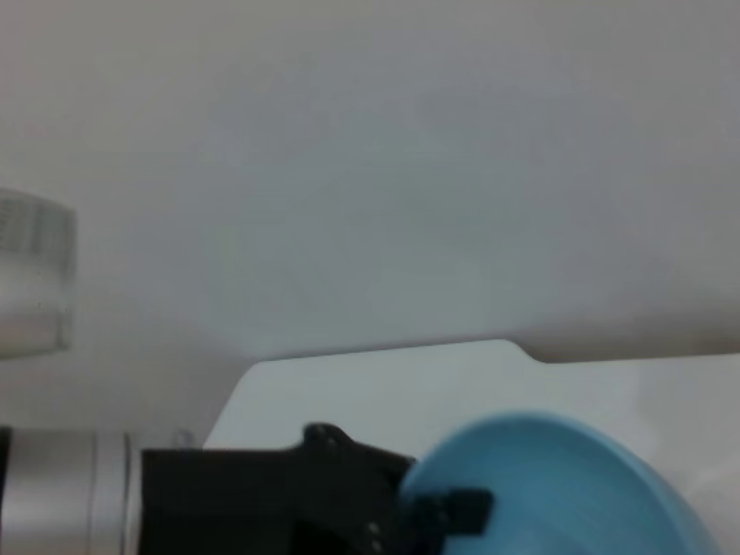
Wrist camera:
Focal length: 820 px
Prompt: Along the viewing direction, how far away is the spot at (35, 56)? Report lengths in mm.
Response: 509

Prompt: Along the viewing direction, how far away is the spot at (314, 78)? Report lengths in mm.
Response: 434

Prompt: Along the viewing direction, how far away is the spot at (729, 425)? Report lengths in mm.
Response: 421

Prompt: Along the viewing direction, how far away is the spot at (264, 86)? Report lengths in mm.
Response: 454

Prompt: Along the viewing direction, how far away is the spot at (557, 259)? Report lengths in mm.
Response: 479

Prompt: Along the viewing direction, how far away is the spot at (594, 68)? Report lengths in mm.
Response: 354

